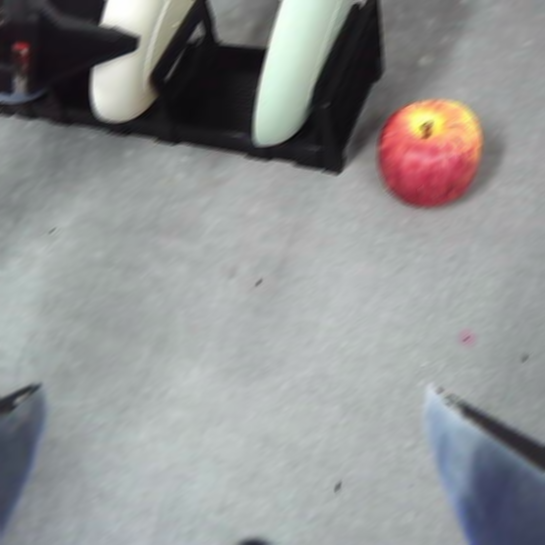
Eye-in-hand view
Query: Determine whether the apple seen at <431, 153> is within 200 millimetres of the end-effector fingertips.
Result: no
